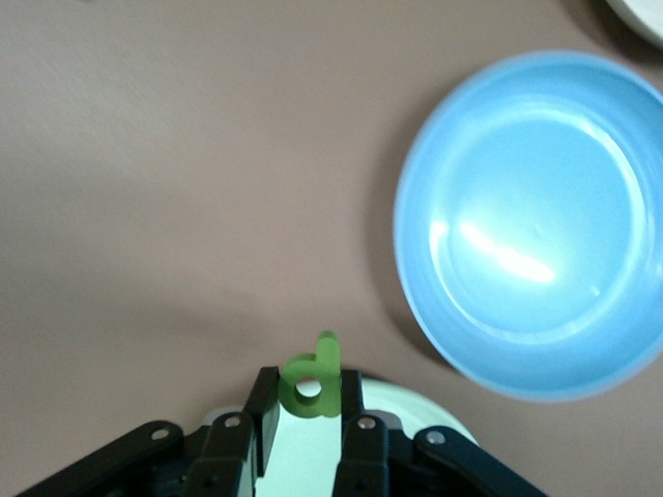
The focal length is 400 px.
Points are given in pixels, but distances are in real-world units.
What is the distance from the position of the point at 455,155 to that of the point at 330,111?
0.249ft

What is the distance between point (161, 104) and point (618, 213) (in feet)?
0.921

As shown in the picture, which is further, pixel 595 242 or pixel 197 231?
pixel 595 242

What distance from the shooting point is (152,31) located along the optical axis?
8.43 inches

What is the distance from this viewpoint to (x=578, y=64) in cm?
21.8

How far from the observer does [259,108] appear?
225 mm

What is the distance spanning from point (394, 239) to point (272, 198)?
0.075m

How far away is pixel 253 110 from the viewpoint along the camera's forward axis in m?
0.224

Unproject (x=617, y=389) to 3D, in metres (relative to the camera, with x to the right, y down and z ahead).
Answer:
(0.192, 0.093, 0.270)

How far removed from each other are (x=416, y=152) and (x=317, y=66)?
7.5 cm

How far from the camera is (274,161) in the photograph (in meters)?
0.228

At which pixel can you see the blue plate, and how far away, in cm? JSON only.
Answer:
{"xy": [534, 222], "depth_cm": 24.4}

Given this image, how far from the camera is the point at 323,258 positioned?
0.774ft

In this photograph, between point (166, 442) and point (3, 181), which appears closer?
point (166, 442)

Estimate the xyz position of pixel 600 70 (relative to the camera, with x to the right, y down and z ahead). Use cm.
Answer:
(14.7, -10.1, 22.1)

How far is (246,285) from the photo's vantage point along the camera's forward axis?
23.1 cm

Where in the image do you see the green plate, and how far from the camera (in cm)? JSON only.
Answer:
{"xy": [425, 415], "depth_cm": 23.3}

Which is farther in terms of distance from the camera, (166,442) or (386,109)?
(386,109)

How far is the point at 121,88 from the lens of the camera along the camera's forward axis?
0.214 m
